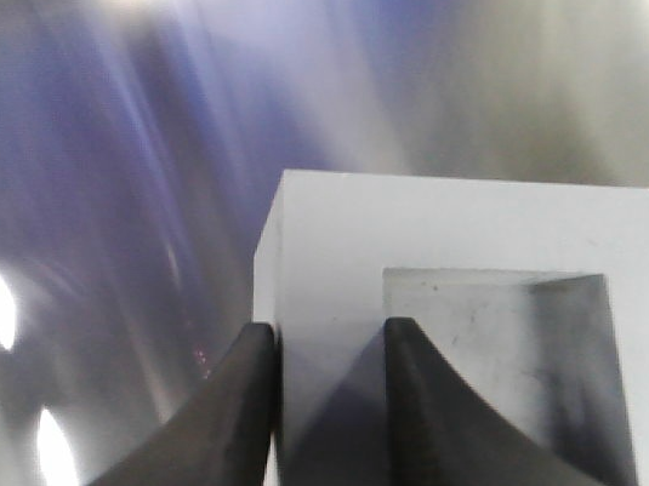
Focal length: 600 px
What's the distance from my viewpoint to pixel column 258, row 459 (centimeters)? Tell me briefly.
The range from the camera to pixel column 258, row 459 is 9.6 cm.
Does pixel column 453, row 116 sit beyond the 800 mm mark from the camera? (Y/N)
N
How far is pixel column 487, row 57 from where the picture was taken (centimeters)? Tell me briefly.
The depth of pixel column 487, row 57 is 33.9 cm.
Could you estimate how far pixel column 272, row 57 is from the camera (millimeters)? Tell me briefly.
The estimated depth of pixel column 272, row 57 from the camera is 319 mm.
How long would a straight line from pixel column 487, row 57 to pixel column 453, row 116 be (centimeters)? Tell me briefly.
The distance of pixel column 487, row 57 from pixel column 453, row 116 is about 4.7 cm.
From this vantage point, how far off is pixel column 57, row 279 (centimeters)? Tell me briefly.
Looking through the camera, pixel column 57, row 279 is about 26.6 cm away.
